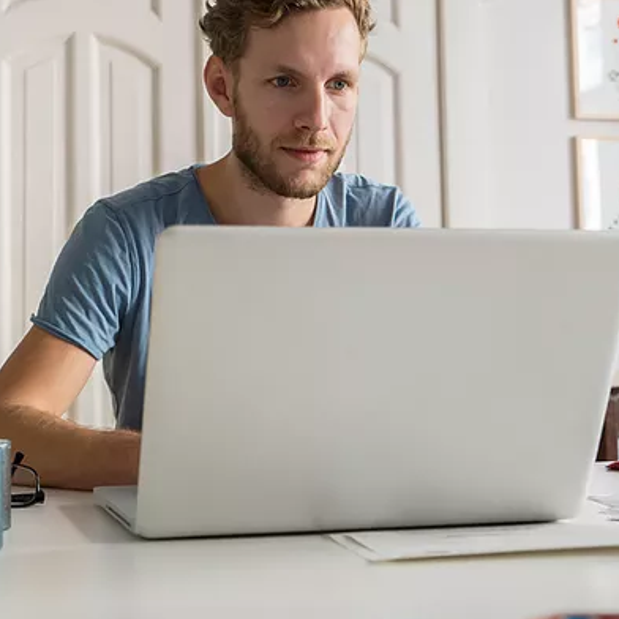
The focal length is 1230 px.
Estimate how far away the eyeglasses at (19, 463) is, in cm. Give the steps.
Edges: (20, 451), (20, 508)
Actual size ≈ 5.8 cm
Size in the image = 508 - 451 = 57 px
Depth = focal length × actual size / size in the image = 1230 × 5.8 / 57 = 125.2 cm
